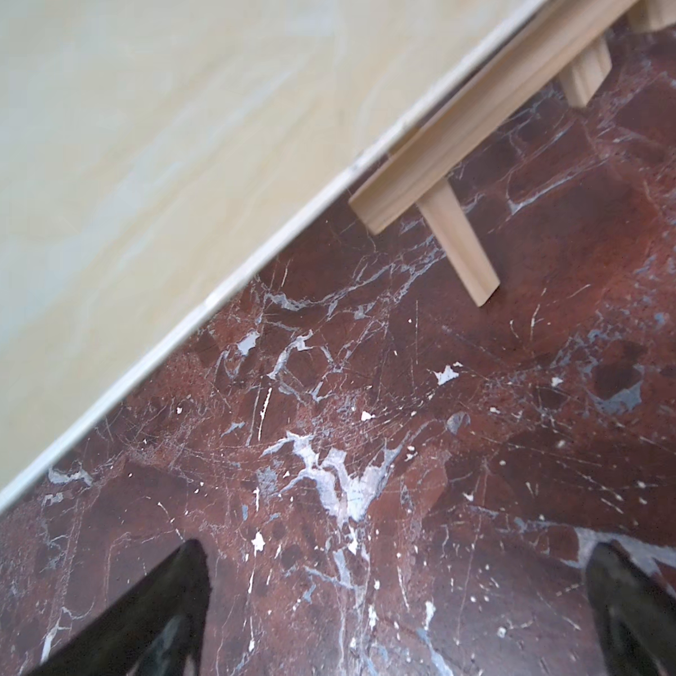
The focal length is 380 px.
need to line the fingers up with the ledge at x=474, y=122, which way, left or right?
right
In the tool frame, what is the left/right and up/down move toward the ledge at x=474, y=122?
25mm right; 92mm up
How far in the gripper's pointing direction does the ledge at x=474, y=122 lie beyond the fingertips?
74mm
